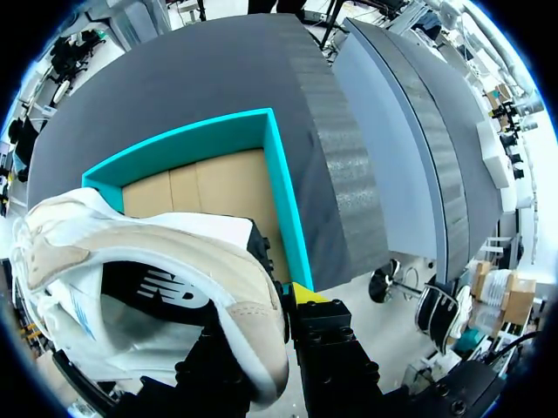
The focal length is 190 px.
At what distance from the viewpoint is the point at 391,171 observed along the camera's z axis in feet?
2.244

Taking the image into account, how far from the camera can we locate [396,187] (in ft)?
2.238

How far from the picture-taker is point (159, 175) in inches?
13.31

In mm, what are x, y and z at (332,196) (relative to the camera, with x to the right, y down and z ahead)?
(118, -37, 384)

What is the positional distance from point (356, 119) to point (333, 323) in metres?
0.482

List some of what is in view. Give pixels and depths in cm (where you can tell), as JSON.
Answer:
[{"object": "teal box", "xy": [280, 201]}, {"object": "sneaker", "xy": [147, 260], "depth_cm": 6.6}]

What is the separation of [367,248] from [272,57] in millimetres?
578

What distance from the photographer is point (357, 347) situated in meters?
0.056

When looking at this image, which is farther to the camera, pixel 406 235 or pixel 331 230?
pixel 406 235

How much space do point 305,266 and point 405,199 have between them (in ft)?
2.139

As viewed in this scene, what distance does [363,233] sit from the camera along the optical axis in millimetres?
393

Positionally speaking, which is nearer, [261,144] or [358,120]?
[261,144]

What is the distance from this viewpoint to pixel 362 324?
1.207 metres

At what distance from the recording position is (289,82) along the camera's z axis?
15.19 inches

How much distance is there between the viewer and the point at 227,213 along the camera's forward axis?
1.151 ft

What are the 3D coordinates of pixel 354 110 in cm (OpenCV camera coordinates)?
(40.6, -54.7, 80.4)

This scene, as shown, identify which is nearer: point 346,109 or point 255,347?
point 255,347

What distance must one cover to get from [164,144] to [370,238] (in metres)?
0.457
